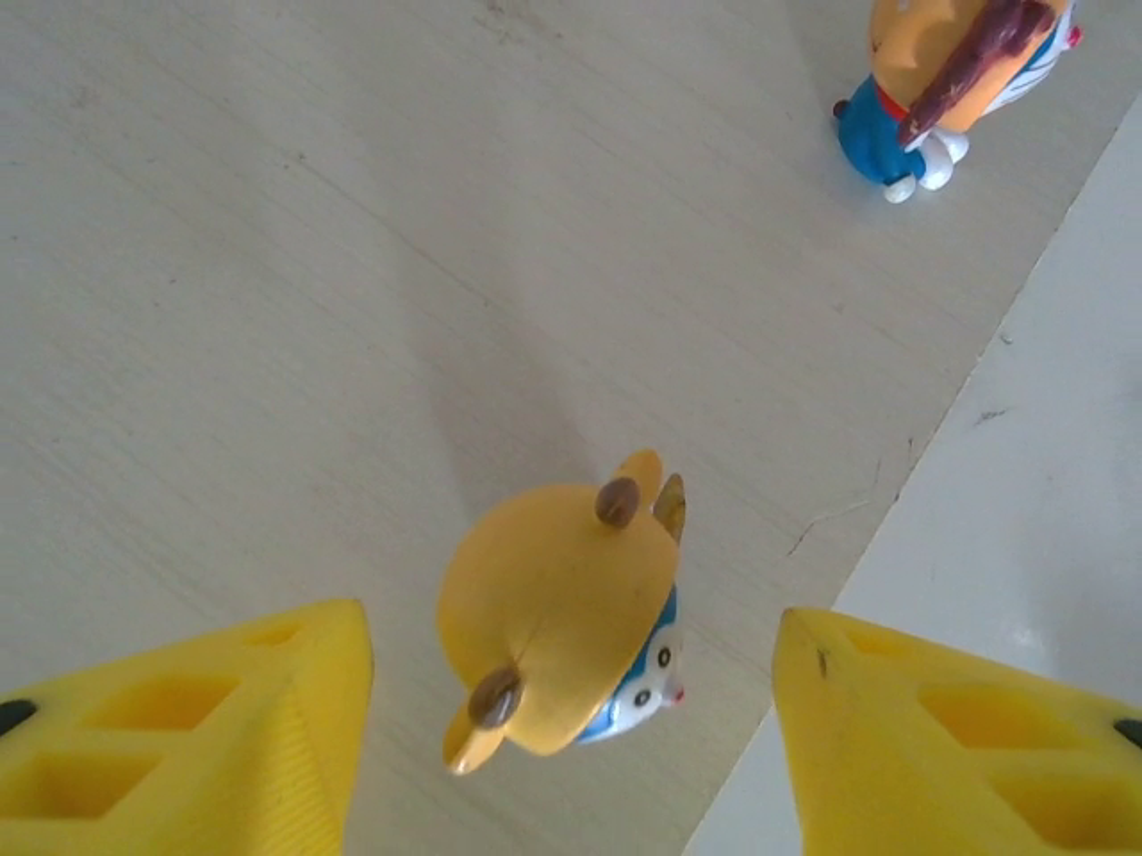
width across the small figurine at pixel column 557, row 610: 2.6 centimeters
